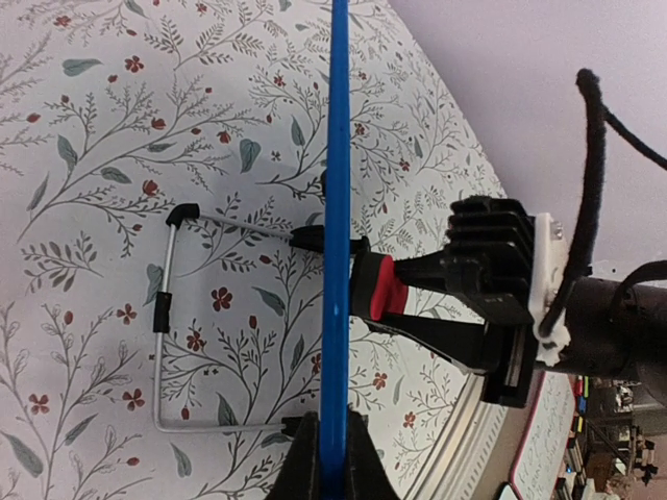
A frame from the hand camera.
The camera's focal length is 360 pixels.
Q1. What's the distance to the spot at (230, 409) from the camera position, in metres? Number only.
A1. 0.223

Q2. What's the distance to the spot at (393, 432) from the camera position, in metres? Number only.
A2. 0.308

Q3. What's the distance to the spot at (132, 269) from the camera position, in metres? Number only.
A3. 0.206

